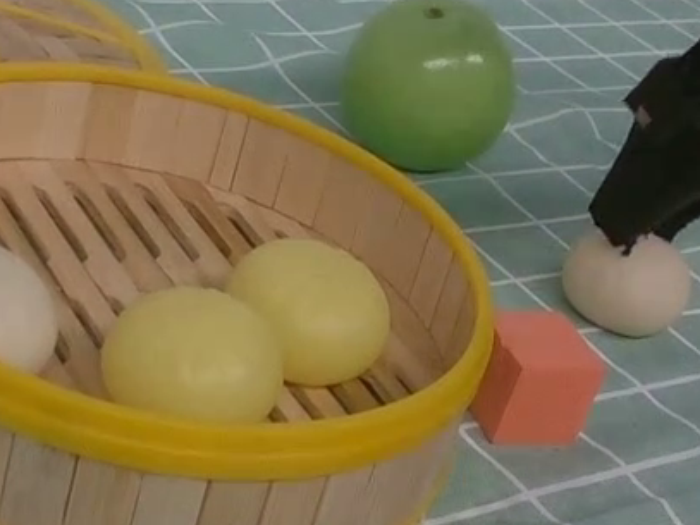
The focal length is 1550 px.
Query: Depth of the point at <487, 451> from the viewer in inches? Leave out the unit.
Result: 22.1
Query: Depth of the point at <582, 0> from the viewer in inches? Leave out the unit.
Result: 41.4
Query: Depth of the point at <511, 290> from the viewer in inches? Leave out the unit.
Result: 26.3
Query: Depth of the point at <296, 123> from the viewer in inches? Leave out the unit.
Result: 23.2
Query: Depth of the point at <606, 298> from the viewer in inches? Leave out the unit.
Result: 25.2
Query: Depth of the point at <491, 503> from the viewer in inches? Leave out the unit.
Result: 21.0
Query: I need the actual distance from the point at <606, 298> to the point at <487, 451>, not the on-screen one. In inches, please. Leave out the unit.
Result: 4.3
